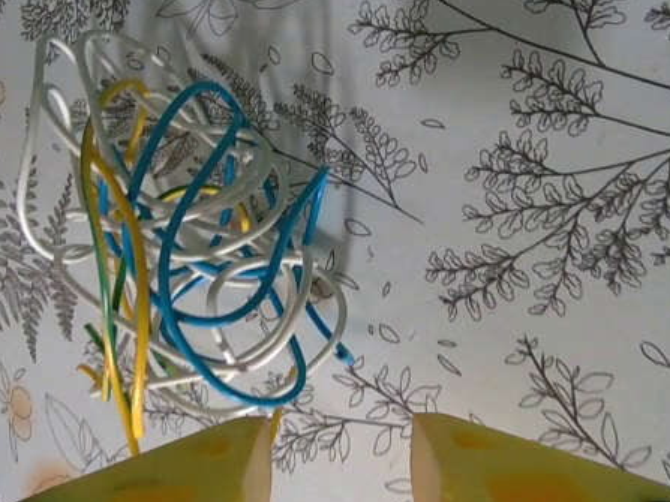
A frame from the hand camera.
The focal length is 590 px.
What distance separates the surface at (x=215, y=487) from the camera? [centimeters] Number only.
7.0
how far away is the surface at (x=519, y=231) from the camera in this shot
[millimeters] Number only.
111
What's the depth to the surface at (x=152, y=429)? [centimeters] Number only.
16.2
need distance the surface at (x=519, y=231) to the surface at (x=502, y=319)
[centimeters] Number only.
1.7
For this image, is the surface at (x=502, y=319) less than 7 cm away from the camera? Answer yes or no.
no
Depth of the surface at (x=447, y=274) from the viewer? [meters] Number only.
0.118
